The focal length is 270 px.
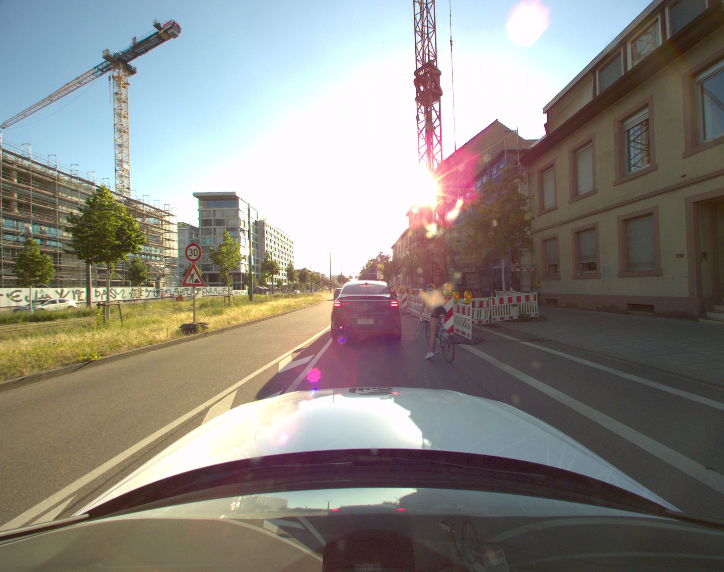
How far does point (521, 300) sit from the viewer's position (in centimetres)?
1059

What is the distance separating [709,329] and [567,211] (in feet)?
24.9

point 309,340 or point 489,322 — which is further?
point 489,322

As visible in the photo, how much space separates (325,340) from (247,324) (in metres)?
4.76

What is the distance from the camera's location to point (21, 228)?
117ft

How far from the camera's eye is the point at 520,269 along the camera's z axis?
15.0m

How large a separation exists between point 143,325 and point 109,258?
3050 millimetres

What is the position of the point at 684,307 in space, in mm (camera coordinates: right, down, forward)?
(9926, 707, 8473)

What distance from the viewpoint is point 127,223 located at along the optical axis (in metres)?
10.9

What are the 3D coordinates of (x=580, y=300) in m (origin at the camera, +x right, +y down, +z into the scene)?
(9.79, 0.72, 12.42)

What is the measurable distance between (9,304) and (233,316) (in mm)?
37588

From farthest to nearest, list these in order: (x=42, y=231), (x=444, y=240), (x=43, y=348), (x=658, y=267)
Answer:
(x=42, y=231), (x=444, y=240), (x=658, y=267), (x=43, y=348)

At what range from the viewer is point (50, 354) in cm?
569

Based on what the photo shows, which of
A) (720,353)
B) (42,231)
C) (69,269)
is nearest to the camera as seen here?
(720,353)

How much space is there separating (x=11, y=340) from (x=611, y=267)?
21.7 metres

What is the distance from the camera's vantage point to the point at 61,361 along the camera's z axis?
5413 mm

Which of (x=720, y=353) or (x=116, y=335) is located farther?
(x=116, y=335)

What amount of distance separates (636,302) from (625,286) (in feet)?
2.45

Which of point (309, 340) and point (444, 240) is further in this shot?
point (444, 240)

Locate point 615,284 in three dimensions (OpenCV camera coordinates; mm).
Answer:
(9856, -14, 10755)

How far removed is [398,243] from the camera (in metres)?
65.3

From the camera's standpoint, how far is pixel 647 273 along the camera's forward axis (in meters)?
9.52

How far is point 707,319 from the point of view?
792 centimetres
